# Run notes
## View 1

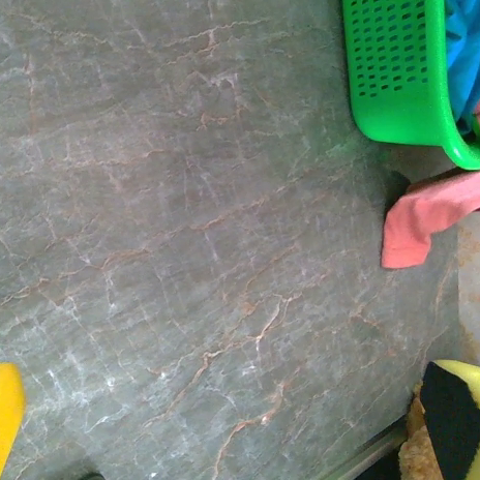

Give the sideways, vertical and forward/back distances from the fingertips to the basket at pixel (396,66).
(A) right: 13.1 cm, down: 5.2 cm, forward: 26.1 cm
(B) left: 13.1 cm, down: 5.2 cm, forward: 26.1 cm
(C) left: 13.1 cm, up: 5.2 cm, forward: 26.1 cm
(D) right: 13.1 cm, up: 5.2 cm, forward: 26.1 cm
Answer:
D
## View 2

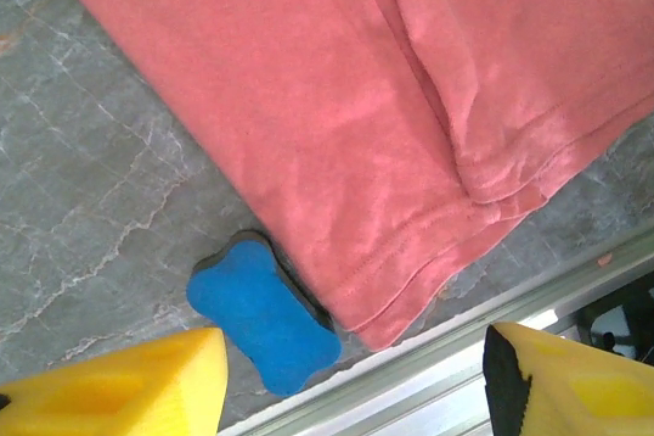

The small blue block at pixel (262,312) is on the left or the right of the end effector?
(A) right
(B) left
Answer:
B
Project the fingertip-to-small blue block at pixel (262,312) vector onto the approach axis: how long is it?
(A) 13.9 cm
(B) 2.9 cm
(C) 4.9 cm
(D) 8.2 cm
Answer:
D
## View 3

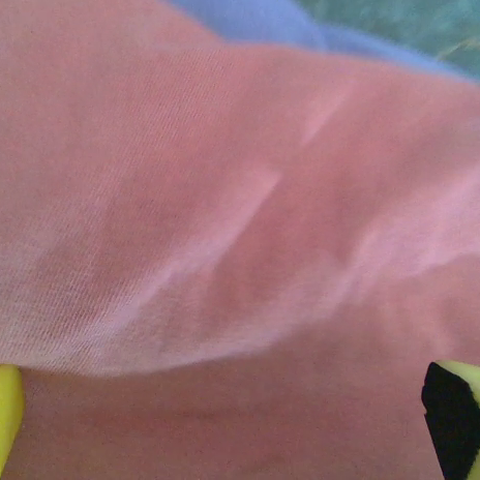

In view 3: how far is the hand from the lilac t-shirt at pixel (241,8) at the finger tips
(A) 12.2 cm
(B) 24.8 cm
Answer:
A
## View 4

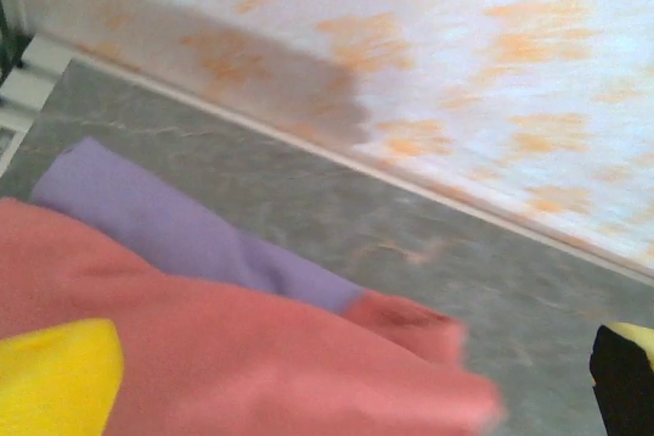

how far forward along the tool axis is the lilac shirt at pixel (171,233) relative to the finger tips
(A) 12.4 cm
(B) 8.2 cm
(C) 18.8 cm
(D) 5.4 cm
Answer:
A
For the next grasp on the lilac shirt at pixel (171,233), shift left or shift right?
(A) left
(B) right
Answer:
A
